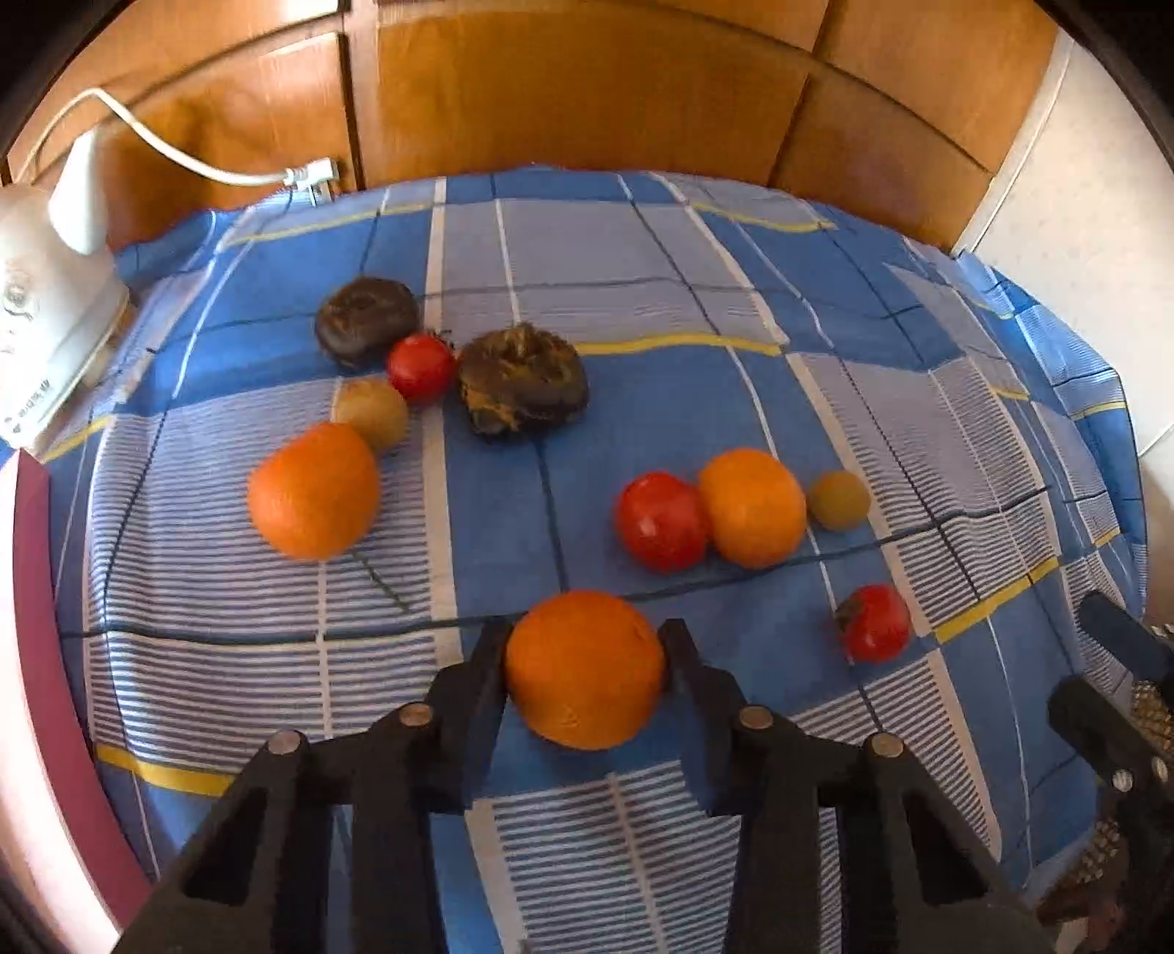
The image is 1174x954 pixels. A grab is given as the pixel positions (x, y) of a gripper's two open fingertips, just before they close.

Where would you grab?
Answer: [[823, 462], [845, 556]]

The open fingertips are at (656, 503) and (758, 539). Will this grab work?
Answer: No

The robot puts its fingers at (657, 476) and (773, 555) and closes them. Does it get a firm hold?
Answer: No

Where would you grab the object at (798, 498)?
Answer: [[627, 461], [799, 569]]

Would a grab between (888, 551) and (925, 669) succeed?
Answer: No

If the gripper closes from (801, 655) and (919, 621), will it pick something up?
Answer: Yes

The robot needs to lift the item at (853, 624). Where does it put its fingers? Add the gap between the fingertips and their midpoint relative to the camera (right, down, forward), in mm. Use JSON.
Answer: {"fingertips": [[844, 564], [883, 694]], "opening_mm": 51, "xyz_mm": [100, 42, 134]}

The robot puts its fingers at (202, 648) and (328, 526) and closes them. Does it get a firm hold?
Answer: No

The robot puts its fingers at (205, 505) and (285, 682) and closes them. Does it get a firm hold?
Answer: No

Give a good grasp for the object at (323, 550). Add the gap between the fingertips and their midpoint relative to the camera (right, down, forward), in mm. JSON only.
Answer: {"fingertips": [[232, 520], [440, 498]], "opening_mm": 76, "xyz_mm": [-80, -1, 125]}

